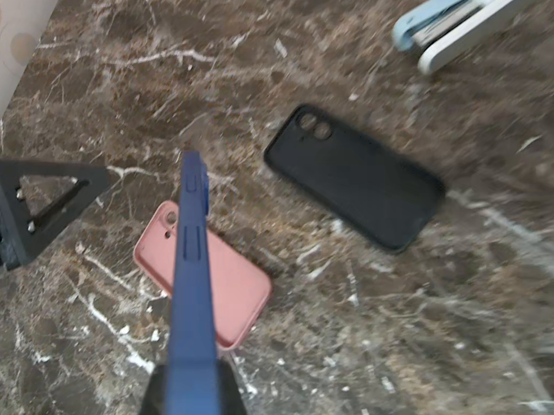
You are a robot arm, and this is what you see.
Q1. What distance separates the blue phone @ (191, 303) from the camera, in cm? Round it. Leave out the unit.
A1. 8

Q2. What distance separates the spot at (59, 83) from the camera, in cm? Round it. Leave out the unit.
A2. 51

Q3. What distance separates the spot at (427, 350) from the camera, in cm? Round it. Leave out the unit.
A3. 31

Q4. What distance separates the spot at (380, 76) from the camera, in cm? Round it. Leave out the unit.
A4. 37

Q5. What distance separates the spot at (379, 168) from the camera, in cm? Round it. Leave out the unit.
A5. 34

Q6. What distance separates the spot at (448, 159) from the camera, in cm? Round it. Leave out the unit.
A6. 34

